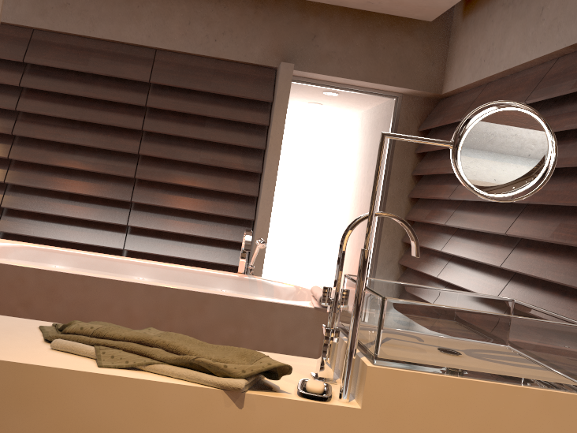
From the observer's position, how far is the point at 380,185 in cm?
601

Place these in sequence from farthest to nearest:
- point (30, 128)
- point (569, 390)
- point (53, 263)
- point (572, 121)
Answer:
point (30, 128) > point (53, 263) > point (572, 121) > point (569, 390)

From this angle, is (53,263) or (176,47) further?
(176,47)

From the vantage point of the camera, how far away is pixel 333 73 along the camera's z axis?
563cm

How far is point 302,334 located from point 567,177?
1602 mm

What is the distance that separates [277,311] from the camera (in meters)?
3.14

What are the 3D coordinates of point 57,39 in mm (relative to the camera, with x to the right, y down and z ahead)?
(-1826, -1398, 5389)

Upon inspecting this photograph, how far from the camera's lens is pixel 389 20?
5.67 m

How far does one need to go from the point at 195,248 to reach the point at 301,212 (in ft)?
3.23

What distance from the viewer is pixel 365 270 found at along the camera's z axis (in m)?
1.30

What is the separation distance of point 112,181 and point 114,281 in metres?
2.54

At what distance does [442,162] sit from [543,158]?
13.7 ft

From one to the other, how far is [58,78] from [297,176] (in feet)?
6.87

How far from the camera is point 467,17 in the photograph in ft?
17.7

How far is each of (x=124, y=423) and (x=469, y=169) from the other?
2.52 ft

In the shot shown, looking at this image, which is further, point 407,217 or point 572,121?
point 407,217

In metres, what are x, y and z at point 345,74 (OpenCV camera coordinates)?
(0.46, -1.15, 5.64)

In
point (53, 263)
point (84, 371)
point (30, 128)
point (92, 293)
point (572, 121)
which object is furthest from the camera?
point (30, 128)

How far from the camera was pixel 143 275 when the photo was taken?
384 cm

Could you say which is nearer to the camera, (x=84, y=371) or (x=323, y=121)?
(x=84, y=371)

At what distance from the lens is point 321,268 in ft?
19.6

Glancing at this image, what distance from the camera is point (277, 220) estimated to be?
5.91 meters

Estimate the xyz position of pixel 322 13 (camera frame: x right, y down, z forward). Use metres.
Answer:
(0.27, -1.63, 5.60)
